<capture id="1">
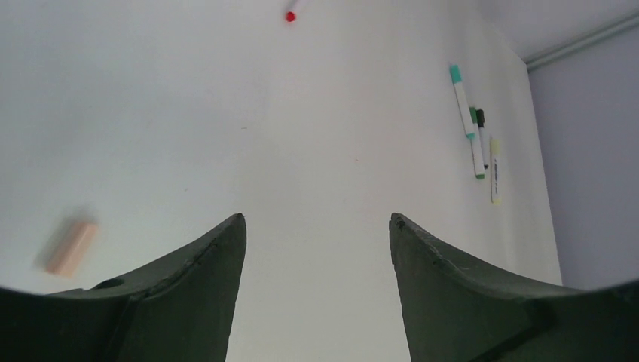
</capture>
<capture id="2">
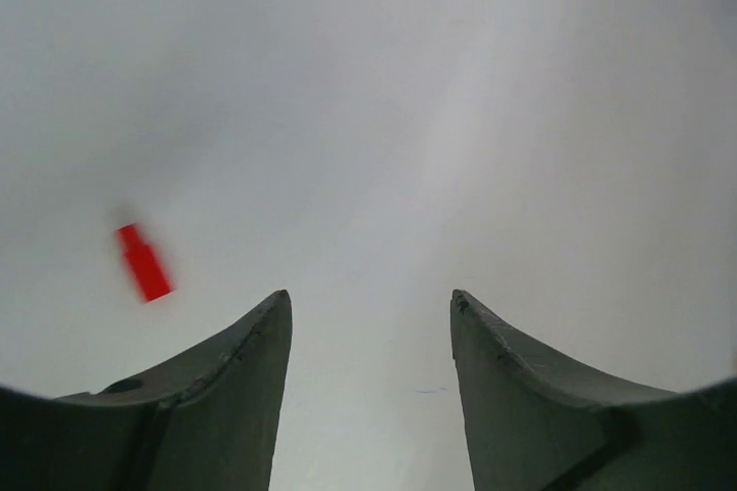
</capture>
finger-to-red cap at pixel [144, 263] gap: 10.6 cm
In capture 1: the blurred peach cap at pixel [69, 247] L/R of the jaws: Left
